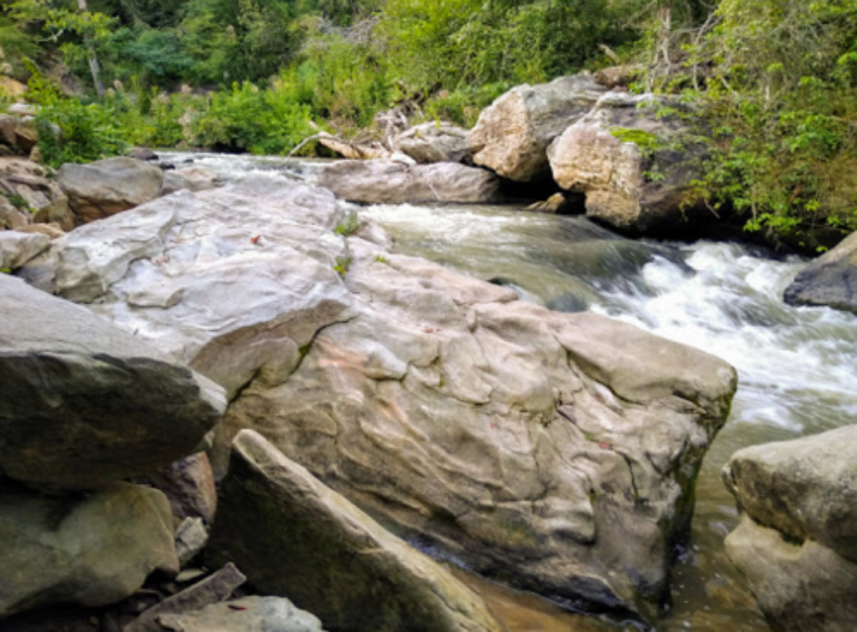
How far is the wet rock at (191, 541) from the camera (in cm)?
240.4
